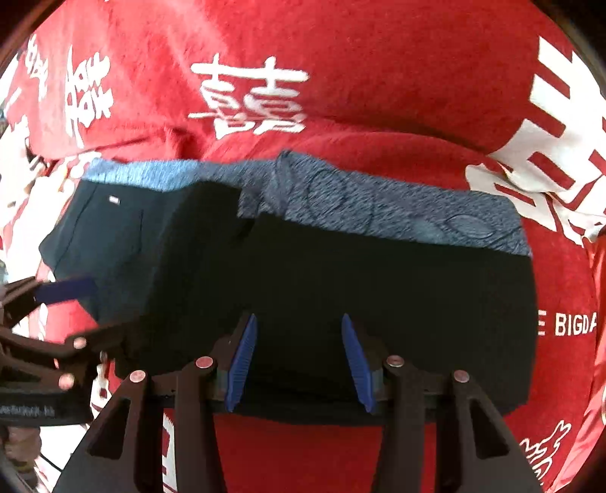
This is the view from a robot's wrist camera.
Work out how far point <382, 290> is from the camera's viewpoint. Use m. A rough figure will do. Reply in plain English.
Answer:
Point <382, 290> sits about 0.12 meters away.
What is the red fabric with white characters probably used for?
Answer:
Covering a surface or bed
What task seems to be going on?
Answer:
Handling or folding clothes
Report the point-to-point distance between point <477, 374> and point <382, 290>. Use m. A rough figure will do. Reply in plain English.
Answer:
I'd say 0.08 meters.
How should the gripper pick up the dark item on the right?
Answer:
Pinch a fabric edge gently and lift slowly so it doesn't bunch up or drag the red cloth.
